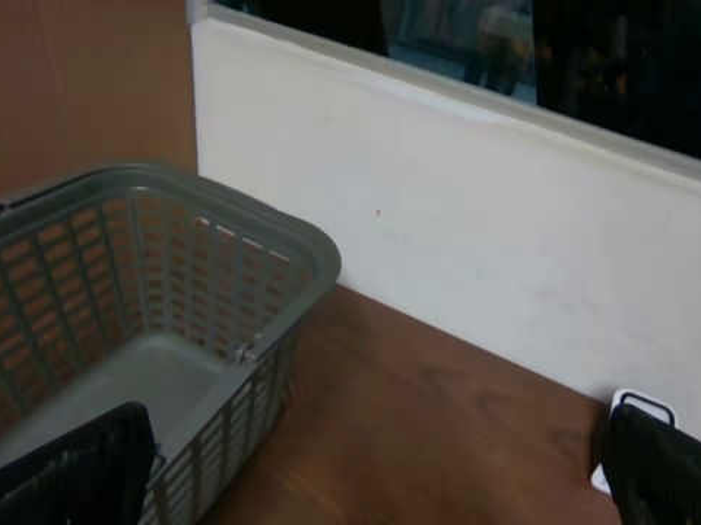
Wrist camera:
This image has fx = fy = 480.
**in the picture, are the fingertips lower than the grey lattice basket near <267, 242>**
yes

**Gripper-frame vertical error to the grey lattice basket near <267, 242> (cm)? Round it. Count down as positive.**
+13

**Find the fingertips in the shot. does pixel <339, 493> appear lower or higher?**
lower

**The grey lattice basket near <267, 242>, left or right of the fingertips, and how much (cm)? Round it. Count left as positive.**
+11

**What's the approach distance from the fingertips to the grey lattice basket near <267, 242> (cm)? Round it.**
38

